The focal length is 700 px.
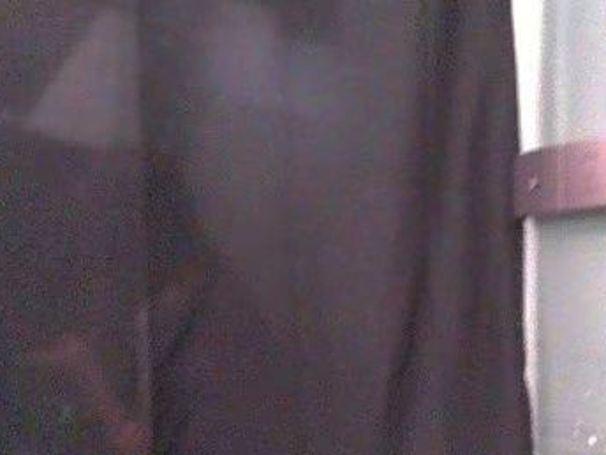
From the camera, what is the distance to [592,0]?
85.7 cm

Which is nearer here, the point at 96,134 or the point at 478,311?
the point at 96,134

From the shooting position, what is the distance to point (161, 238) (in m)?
0.83

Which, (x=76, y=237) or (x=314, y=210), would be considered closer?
(x=76, y=237)

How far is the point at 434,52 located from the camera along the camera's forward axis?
0.91 metres

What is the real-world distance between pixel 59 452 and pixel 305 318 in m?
0.31

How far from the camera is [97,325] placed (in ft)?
2.62

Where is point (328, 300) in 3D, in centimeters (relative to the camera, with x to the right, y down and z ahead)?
(3.4, 9.3, 88.1)

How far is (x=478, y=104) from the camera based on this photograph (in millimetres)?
923

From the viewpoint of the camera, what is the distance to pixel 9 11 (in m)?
0.79

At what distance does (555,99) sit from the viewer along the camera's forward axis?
2.942ft

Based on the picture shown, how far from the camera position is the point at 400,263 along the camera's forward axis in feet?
2.94

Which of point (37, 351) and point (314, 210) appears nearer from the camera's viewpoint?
point (37, 351)

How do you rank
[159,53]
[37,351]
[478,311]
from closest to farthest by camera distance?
[37,351] → [159,53] → [478,311]

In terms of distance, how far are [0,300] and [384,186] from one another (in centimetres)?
45.9

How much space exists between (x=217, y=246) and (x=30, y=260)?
0.20 m

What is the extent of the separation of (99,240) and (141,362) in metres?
0.14

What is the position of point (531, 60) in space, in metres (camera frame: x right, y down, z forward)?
(0.307, -0.224, 0.919)

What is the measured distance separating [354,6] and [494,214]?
12.62 inches

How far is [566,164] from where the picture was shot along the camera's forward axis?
834 mm

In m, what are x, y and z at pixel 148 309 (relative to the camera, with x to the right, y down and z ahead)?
(-0.173, 0.095, 0.819)

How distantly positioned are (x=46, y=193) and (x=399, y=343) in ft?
1.47

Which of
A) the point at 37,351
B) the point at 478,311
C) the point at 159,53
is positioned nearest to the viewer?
the point at 37,351
